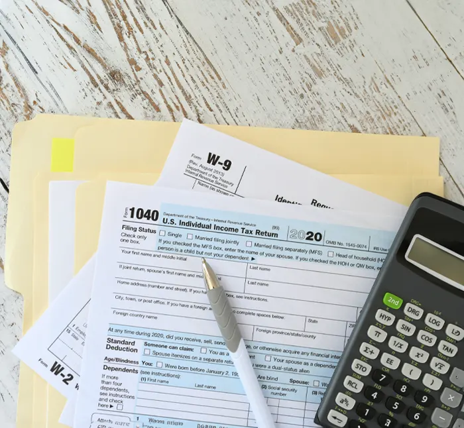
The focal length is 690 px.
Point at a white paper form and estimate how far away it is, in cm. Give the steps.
Location: (258, 175)
Endpoints: (170, 153), (405, 211)
Apparent span = √((405 − 170)² + (211 − 153)²) = 242 px
Physical span ≈ 13.3 cm
Depth = focal length × physical span / apparent span = 690 × 13.3 / 242 = 37.9 cm
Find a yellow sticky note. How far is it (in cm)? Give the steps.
Location: (62, 155)
Endpoints: (61, 171), (63, 138)
Apparent span = √((63 − 61)² + (171 − 138)²) = 33 px
Physical span ≈ 1.9 cm
Depth = focal length × physical span / apparent span = 690 × 1.9 / 33 = 39.7 cm
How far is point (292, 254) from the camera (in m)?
0.377
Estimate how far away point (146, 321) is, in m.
0.376
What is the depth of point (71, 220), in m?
0.386
